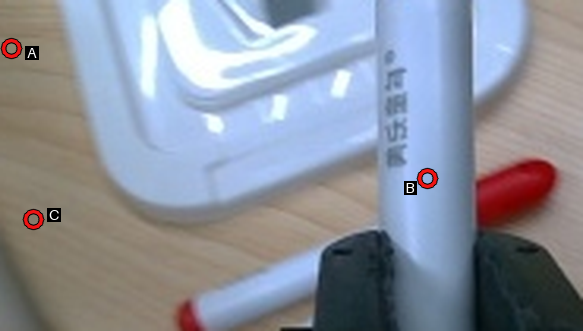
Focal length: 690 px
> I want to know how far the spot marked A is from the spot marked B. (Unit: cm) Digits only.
25.8
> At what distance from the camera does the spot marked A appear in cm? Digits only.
31.1
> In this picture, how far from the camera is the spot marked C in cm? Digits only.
27.7
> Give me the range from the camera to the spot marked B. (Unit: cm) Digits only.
9.8
